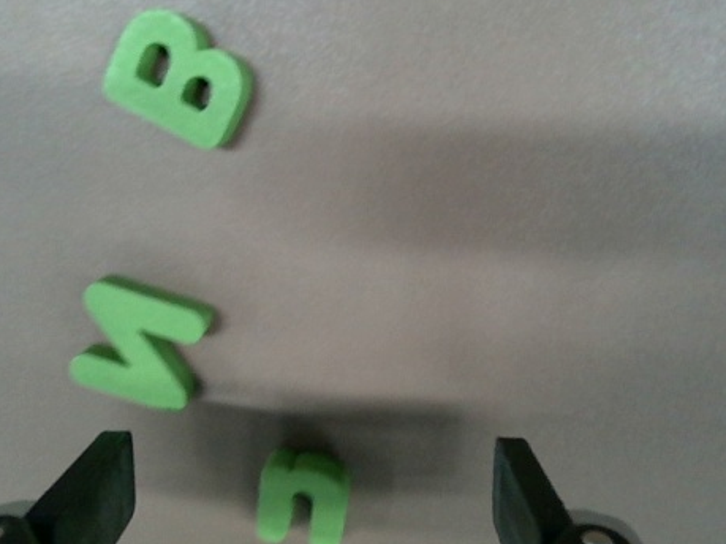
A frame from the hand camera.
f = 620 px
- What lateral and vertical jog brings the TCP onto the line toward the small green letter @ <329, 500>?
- 0.4 cm to the right, 0.8 cm down.
